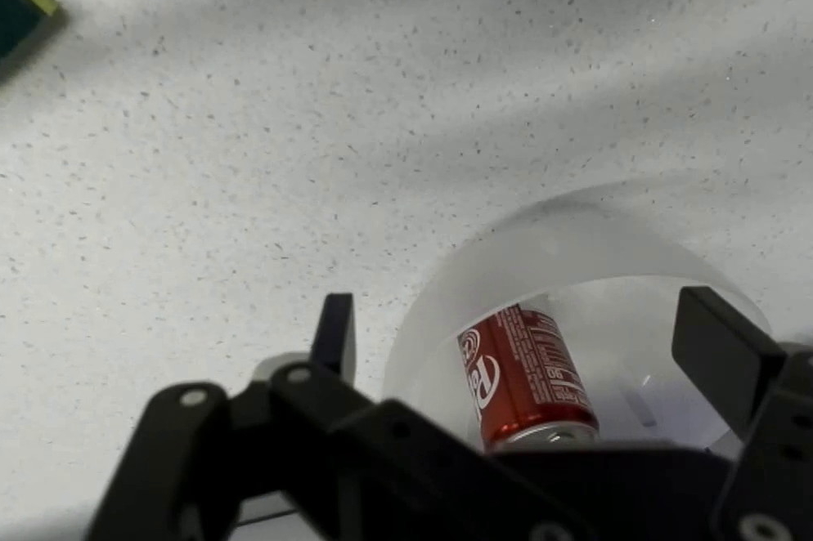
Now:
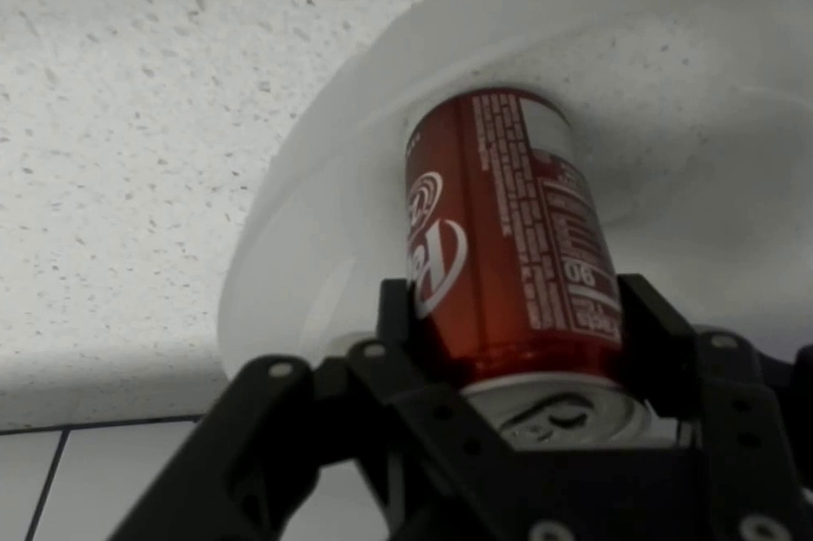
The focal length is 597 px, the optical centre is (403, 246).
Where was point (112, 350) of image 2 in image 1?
hidden
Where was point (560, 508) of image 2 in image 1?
on the gripper
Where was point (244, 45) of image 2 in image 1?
[355, 277]
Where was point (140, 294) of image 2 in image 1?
hidden
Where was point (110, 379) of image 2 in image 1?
hidden
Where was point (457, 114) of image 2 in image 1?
hidden
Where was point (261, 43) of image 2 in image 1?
[364, 275]
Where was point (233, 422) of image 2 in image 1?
on the gripper
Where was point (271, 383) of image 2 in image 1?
on the gripper
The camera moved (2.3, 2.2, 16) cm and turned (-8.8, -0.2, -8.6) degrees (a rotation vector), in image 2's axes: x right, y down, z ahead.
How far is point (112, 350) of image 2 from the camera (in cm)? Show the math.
In image 1: hidden, so can't triangulate
Estimated depth ≈ 30.7 cm
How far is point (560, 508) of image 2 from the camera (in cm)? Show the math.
In image 1: it moves with the camera, so can't triangulate
Estimated depth ≈ 7.2 cm
